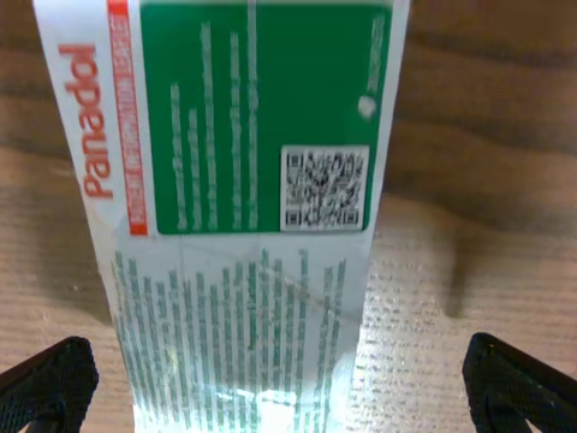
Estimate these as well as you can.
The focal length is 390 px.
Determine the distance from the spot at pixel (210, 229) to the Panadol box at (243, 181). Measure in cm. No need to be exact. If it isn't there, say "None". About 1 centimetre
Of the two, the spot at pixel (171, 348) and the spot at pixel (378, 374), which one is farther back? The spot at pixel (378, 374)
